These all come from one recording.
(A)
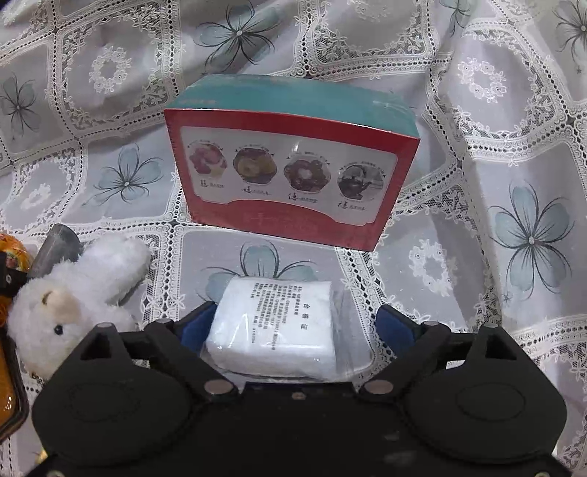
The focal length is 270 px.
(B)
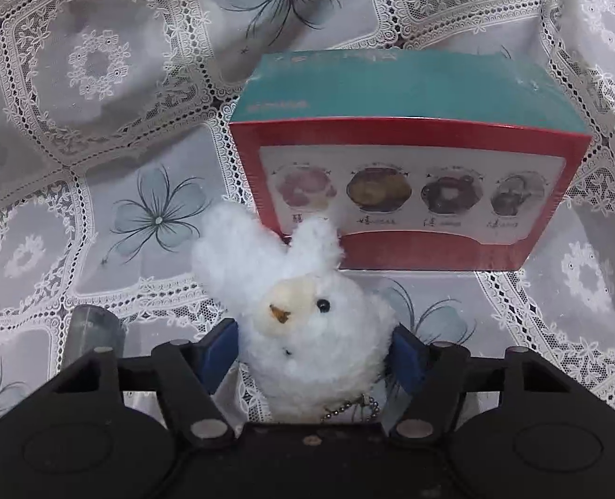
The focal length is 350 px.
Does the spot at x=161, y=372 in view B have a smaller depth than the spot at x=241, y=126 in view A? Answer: yep
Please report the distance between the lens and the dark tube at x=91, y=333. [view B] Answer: 14.3 cm
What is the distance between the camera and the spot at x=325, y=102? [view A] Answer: 13.4 cm
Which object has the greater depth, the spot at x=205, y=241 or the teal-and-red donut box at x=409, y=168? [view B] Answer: the spot at x=205, y=241
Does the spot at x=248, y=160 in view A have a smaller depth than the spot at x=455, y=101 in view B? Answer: nope
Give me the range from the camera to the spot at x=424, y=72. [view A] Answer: 19.1 cm
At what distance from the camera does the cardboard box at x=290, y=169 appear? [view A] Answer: 14.7 cm
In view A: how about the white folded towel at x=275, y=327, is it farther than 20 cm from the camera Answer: nope
